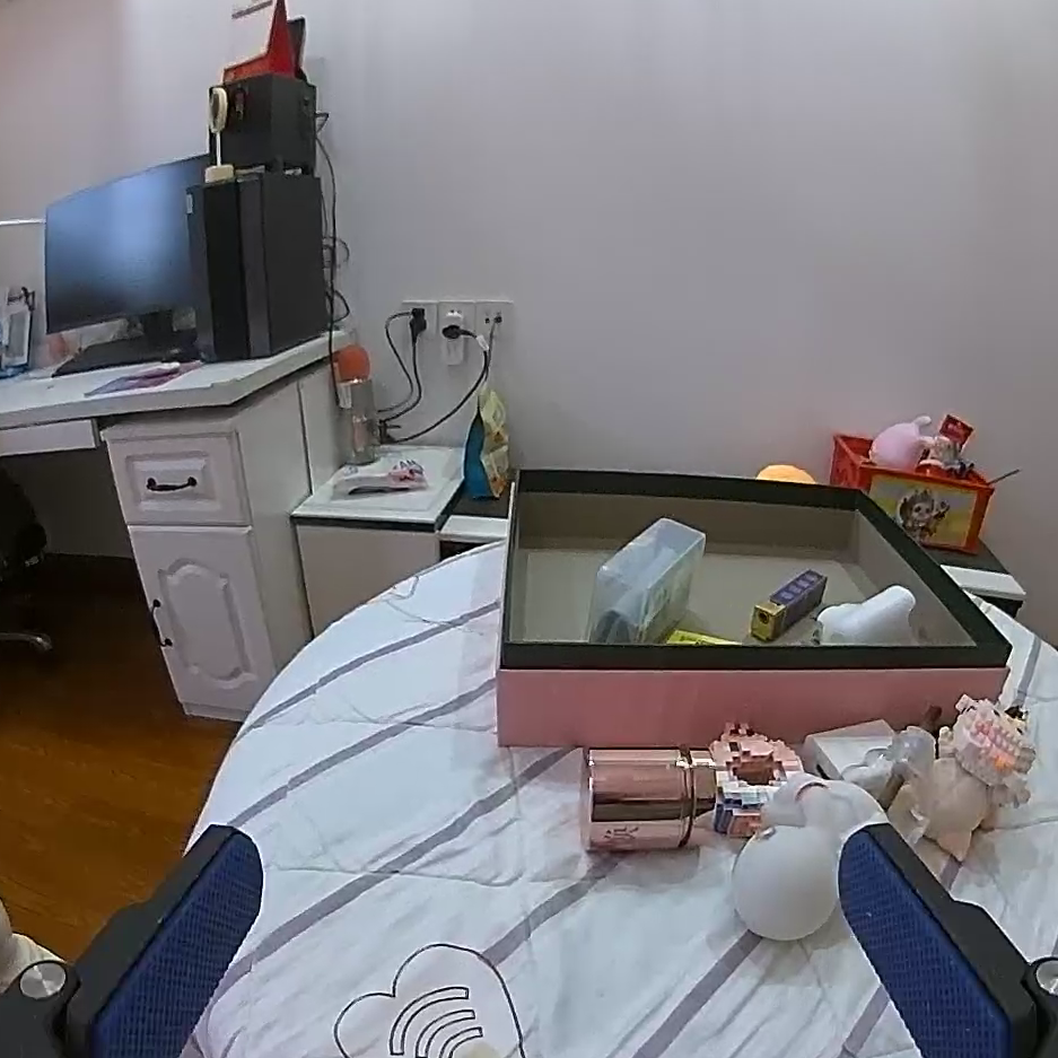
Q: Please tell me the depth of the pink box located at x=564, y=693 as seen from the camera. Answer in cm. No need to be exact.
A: Depth: 33 cm.
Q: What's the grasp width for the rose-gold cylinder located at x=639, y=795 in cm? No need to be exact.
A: Probably around 5 cm.
